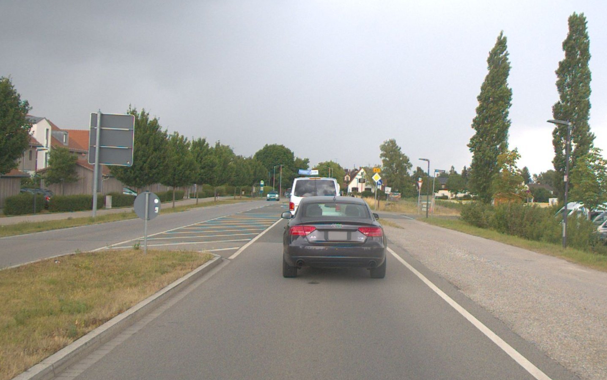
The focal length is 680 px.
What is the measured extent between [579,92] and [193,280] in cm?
5325

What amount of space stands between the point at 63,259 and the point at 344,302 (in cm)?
708

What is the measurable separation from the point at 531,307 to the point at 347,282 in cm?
306

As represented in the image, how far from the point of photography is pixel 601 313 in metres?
9.54

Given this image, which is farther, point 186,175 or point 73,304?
point 186,175

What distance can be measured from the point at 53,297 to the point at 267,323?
3093mm

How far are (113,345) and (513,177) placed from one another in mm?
39689

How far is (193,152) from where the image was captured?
75.7 m

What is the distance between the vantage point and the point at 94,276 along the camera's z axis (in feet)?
37.6

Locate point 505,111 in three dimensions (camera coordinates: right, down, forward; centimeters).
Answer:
(1765, -649, 5876)

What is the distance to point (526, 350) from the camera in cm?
650

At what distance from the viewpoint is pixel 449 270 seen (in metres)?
13.8

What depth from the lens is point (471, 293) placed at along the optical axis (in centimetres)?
1067

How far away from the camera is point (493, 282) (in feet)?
39.8

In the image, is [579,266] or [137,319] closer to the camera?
[137,319]

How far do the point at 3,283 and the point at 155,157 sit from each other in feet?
136

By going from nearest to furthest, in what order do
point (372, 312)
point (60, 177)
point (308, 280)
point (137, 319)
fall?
point (137, 319)
point (372, 312)
point (308, 280)
point (60, 177)

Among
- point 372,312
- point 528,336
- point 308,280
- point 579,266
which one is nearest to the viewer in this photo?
point 528,336

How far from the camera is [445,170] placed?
4897 centimetres

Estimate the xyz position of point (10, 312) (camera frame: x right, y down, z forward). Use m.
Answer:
(-3.37, 1.34, 8.06)

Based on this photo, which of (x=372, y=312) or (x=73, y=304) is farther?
(x=372, y=312)

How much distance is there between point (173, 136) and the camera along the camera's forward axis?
64624 mm

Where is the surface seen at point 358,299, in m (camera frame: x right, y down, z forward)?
(0.77, 1.46, 9.55)
